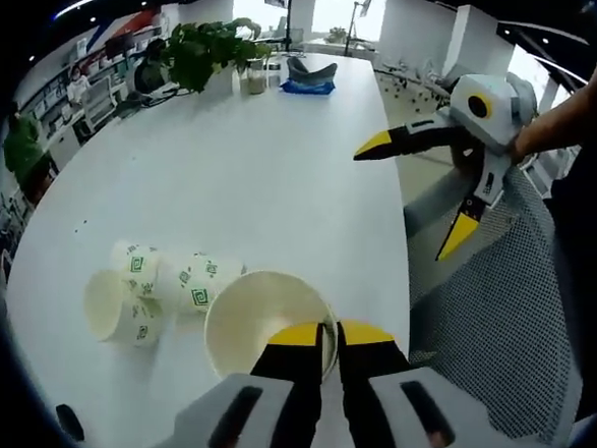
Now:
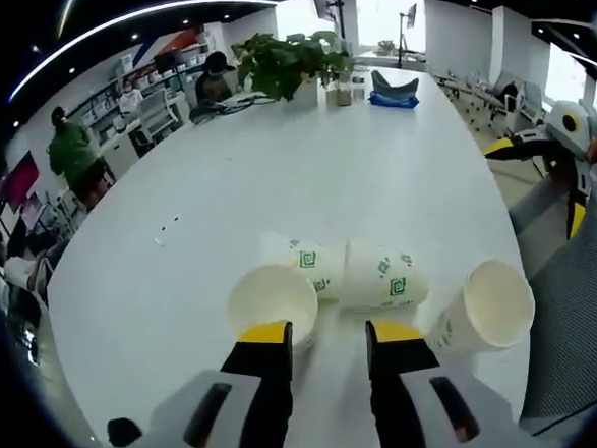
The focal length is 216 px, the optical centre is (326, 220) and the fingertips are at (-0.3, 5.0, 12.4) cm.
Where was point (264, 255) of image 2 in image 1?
[110, 260]
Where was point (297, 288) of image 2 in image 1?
[125, 292]
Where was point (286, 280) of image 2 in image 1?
[116, 284]
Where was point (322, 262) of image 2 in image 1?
[146, 267]
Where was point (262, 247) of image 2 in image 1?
[111, 252]
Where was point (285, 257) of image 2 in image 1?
[121, 262]
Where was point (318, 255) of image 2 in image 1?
[145, 260]
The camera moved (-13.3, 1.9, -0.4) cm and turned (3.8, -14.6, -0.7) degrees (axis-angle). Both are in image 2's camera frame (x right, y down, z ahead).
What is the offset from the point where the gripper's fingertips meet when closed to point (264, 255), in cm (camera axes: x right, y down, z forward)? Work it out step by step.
In image 1: (110, 260)
Lens distortion: too large to triangulate
Estimated depth ≈ 19.9 cm
Right of the camera ≈ -5.9 cm
Down from the camera ≈ 3.3 cm
Offset = (right, down, depth) − fingertips = (-5.9, 3.3, 19.9) − (-0.3, 5.0, 12.4) = (-5.6, -1.7, 7.5) cm
Between the fingers? no
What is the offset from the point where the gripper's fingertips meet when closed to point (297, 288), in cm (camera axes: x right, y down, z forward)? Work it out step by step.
In image 1: (125, 292)
Lens distortion: too large to triangulate
Estimated depth ≈ 16.0 cm
Right of the camera ≈ -2.2 cm
Down from the camera ≈ 5.3 cm
Offset = (right, down, depth) − fingertips = (-2.2, 5.3, 16.0) − (-0.3, 5.0, 12.4) = (-1.9, 0.3, 3.6) cm
Between the fingers? no
